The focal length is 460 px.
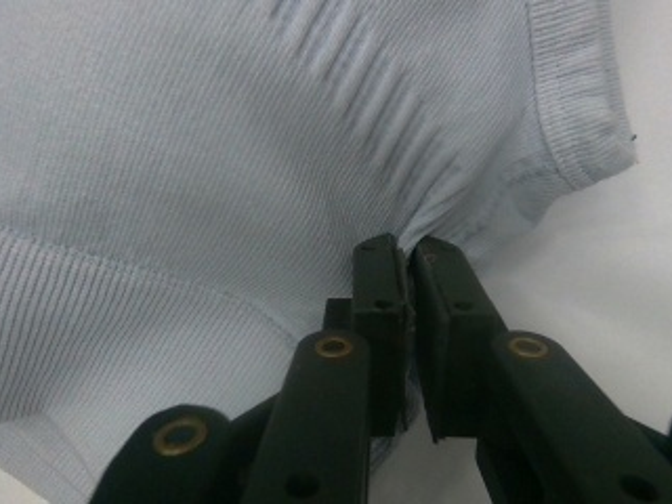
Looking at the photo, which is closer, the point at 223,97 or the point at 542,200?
the point at 223,97

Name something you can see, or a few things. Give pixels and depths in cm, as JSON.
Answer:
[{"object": "ribbed fabric", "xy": [175, 158], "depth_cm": 9.3}]

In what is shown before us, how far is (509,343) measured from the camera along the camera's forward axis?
0.070 metres

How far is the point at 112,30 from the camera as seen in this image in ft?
0.290

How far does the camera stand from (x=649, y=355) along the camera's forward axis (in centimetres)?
11.9

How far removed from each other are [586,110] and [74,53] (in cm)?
10.6

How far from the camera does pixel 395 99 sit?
0.342 ft

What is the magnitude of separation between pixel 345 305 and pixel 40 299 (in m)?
0.060

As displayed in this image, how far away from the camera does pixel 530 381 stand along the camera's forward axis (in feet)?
0.202

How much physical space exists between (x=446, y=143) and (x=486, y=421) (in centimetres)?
6.3

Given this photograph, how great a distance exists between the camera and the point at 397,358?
80mm

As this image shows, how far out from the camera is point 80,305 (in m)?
0.095

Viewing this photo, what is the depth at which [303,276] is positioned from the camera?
0.376 ft

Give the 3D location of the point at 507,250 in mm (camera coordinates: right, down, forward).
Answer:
(47, 0, 123)

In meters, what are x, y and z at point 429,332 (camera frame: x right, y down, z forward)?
(0.018, 0.015, 0.084)

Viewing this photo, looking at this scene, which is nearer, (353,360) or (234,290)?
(353,360)

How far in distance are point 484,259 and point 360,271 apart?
4.6cm
